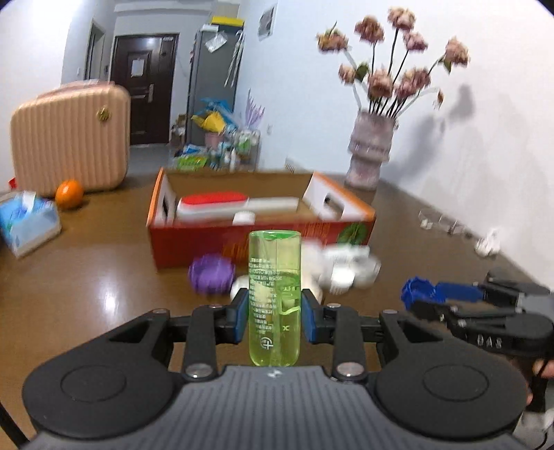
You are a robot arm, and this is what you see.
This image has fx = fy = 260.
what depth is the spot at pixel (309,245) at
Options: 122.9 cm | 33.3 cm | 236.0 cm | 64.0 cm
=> 33.3 cm
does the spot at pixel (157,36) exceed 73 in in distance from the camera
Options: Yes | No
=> Yes
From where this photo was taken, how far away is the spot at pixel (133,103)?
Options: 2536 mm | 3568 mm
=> 3568 mm
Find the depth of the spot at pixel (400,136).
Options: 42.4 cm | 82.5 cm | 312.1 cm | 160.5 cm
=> 82.5 cm
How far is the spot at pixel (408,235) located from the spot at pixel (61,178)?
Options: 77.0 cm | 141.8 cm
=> 77.0 cm
